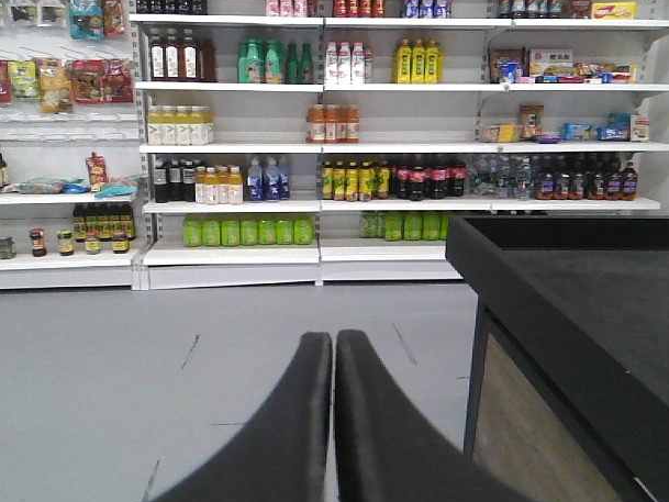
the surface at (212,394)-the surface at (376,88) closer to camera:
The surface at (212,394).
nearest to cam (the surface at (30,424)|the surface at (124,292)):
The surface at (30,424).
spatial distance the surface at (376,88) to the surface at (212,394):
5.2 ft.
